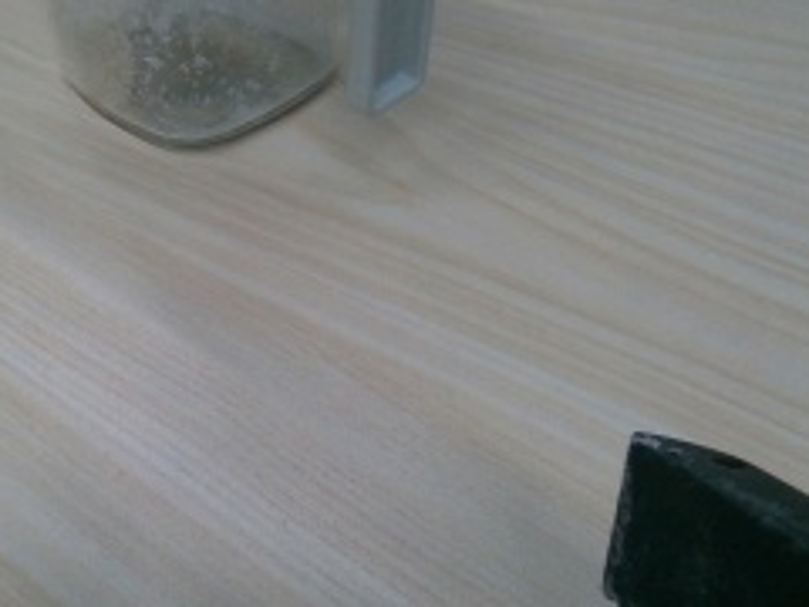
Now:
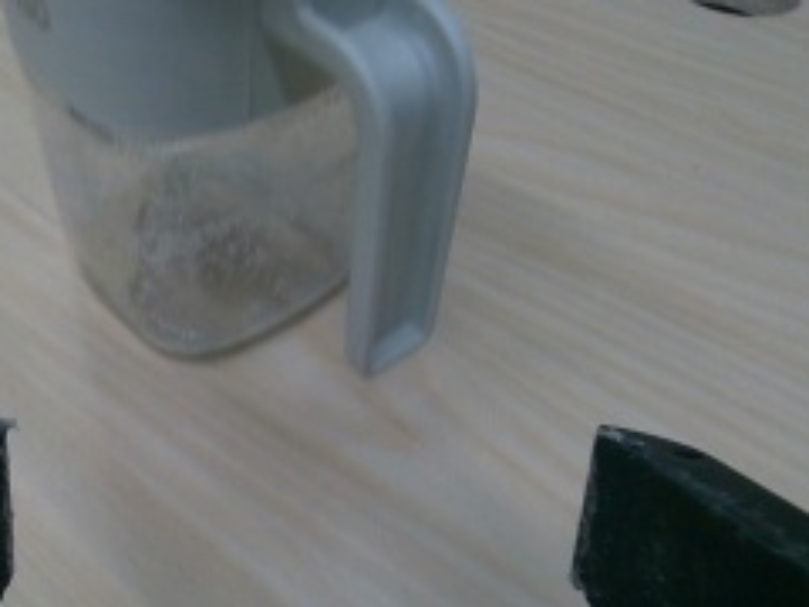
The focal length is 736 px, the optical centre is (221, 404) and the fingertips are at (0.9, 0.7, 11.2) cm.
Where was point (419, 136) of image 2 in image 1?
out of view
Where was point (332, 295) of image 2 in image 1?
[322, 91]
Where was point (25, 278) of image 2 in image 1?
[19, 102]
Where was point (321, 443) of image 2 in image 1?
[330, 204]
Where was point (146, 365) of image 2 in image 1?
[152, 159]
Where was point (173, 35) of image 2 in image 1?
out of view
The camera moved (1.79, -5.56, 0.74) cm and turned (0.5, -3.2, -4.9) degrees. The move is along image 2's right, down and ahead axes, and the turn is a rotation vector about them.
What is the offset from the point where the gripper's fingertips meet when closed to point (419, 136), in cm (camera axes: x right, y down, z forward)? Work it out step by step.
Match in image 1: out of view, so can't triangulate
Depth: about 13.7 cm
Right of the camera = (x - centre x) * depth / focal length = (419 - 221) * 13.7 / 736 = 3.7 cm
Down from the camera = (y - centre y) * depth / focal length = (136 - 404) * 13.7 / 736 = -5.0 cm
Offset = (right, down, depth) - fingertips = (3.7, -5.0, 13.7) - (0.9, 0.7, 11.2) = (2.8, -5.7, 2.5) cm
Between the fingers? no
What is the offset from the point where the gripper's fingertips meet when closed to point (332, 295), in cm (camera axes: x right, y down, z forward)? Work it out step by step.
Match in image 1: (322, 91)
Lens distortion: small
Corrected for the turn = (322, 91) rotated by (-0.5, 3.2, 4.9) degrees = (390, 107)
Shift in y = 107 - 295 = -188 px
Pixels from centre = 107 - 404 = -297 px
Depth = (focal length * move down - pixels from centre * move ahead) / shift = (736 * (-5.56) - (-297) * 0.74) / (-188) = (-4092.16 - (-219.78)) / (-188) = -3872.38 / (-188) = 20.6 cm
Right of the camera = (x - centre x) * depth / focal length = (332 - 221) * 20.6 / 736 = 3.1 cm
Down from the camera = (y - centre y) * depth / focal length = (295 - 404) * 20.6 / 736 = -3.1 cm
Offset = (right, down, depth) - fingertips = (3.1, -3.1, 20.6) - (0.9, 0.7, 11.2) = (2.2, -3.8, 9.4) cm
Between the fingers? no
